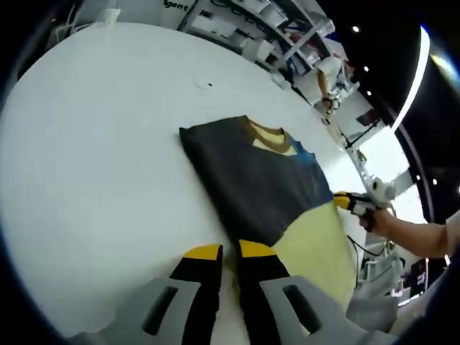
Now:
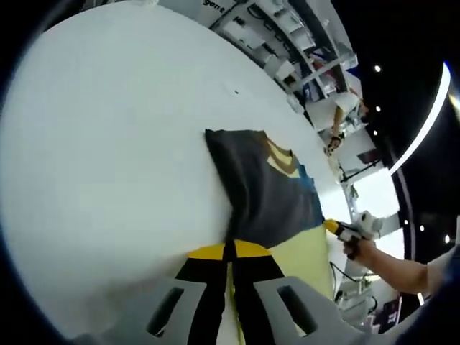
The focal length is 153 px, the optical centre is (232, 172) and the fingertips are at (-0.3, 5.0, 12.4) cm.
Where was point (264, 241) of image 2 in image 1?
[268, 233]
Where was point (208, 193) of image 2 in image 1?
[190, 193]
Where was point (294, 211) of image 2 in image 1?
[296, 191]
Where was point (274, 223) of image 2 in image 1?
[275, 209]
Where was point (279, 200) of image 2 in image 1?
[276, 183]
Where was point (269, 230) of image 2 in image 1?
[271, 218]
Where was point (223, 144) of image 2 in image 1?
[198, 139]
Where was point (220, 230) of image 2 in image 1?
[214, 226]
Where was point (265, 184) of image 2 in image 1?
[254, 170]
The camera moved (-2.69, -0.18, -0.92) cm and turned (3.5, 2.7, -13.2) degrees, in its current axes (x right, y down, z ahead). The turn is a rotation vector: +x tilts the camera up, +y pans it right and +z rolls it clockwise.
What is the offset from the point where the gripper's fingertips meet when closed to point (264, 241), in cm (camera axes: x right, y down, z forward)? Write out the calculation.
Same point in image 1: (268, 233)
Lens distortion: too large to triangulate
Depth by eye ≈ 15.3 cm
Right of the camera ≈ 3.5 cm
Down from the camera ≈ 7.7 cm
Offset = (right, down, depth) - fingertips = (3.5, 7.7, 15.3) - (-0.3, 5.0, 12.4) = (3.8, 2.7, 2.9) cm
Between the fingers? no
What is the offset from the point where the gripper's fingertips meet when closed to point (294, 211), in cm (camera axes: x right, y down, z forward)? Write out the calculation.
Same point in image 1: (296, 191)
Lens distortion: too large to triangulate
Depth by eye ≈ 23.7 cm
Right of the camera ≈ 10.4 cm
Down from the camera ≈ 6.7 cm
Offset = (right, down, depth) - fingertips = (10.4, 6.7, 23.7) - (-0.3, 5.0, 12.4) = (10.7, 1.7, 11.3) cm
Between the fingers? no
